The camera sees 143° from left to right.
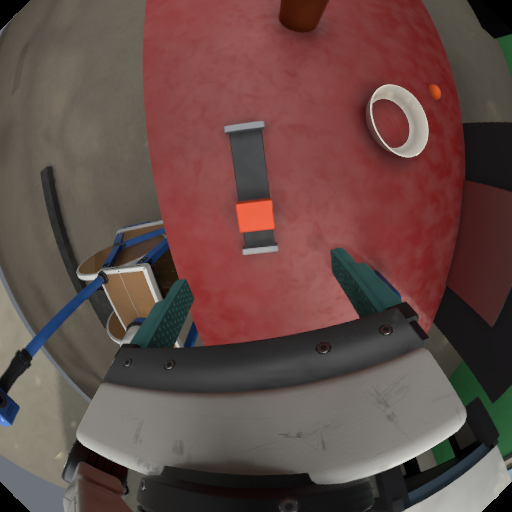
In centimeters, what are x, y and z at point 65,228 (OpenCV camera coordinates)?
(-186.4, -26.9, 138.6)

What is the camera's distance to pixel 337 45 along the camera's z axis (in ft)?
0.710

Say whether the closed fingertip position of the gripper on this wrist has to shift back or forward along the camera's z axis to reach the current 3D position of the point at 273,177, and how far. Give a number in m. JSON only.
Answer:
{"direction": "forward", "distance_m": 0.181}

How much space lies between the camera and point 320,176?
1.079 feet

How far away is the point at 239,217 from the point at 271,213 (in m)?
0.051

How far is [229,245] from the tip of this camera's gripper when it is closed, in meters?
0.240

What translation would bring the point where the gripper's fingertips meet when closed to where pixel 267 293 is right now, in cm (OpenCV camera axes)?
(2.2, 6.4, 27.4)

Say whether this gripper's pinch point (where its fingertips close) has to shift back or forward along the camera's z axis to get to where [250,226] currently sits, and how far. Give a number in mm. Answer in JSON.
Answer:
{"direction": "forward", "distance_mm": 178}

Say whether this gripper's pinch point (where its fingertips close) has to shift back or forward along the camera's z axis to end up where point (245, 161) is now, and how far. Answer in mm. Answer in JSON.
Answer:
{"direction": "forward", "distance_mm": 167}

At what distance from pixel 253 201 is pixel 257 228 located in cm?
4.4

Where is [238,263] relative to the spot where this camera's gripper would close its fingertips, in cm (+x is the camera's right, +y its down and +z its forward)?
(-3.6, 0.0, 24.7)

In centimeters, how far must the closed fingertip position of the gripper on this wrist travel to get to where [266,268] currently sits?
25.1

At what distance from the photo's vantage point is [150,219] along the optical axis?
1368 millimetres

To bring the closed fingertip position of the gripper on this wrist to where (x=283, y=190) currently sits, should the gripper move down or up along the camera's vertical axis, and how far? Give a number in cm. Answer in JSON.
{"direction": "up", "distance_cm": 12.8}

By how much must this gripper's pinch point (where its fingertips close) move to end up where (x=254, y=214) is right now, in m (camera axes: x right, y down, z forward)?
(-0.004, -0.081, 0.169)

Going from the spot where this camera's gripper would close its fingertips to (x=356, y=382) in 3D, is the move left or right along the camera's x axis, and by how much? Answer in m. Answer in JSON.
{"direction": "right", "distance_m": 0.023}

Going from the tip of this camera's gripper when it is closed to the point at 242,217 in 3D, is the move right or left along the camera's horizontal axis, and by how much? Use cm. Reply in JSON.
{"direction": "left", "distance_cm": 2.3}

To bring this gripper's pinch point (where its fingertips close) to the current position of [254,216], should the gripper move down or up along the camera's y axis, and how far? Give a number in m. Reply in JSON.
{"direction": "up", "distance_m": 0.078}

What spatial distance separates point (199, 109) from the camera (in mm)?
283

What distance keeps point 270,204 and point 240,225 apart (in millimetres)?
59
